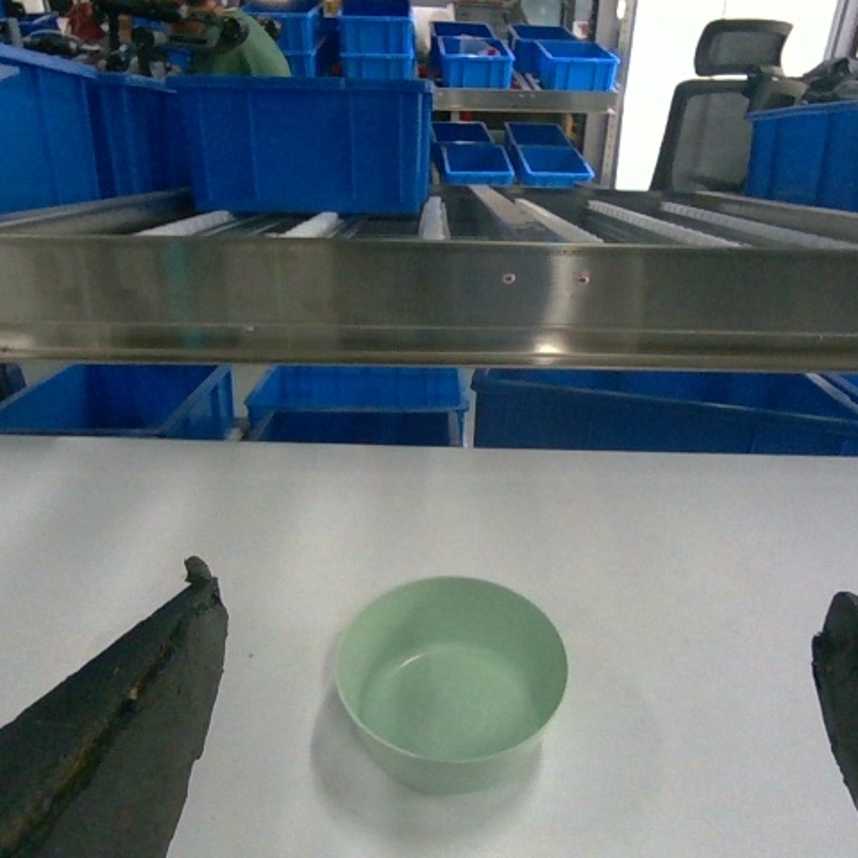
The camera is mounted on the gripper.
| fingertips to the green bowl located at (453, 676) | left: 0.7 in, down: 9.9 in and forward: 8.3 in |
